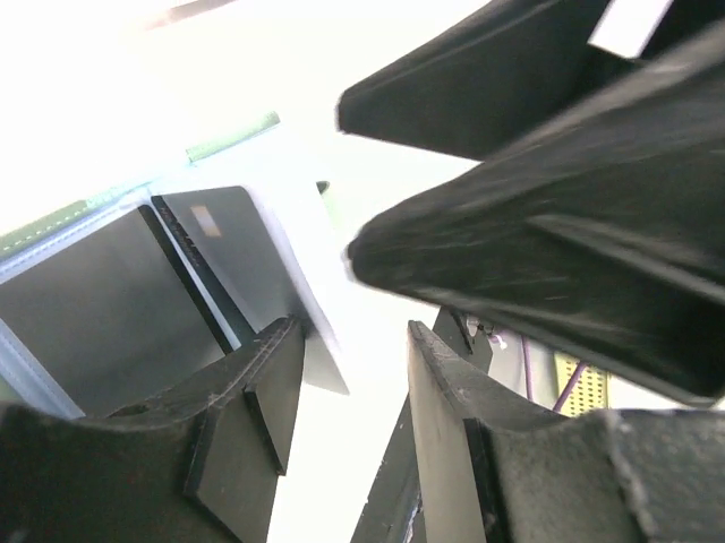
> Depth of the spot at <24, 41> from the viewer?
12.6 cm
> From this vantage point, how far off is the spot at <576, 141>?
7.4 cm
> the spot at <133, 179> further from lens than the spot at <265, 371>
yep
> what depth is the spot at <472, 216> at
7.9 cm
> Need depth of the spot at <65, 106> from the camera.
13.5 cm
> Let me know the depth of the spot at <330, 154>.
24.7 cm
> Any idea how far the spot at <24, 41> is from the spot at <65, 106>?
1.9 cm
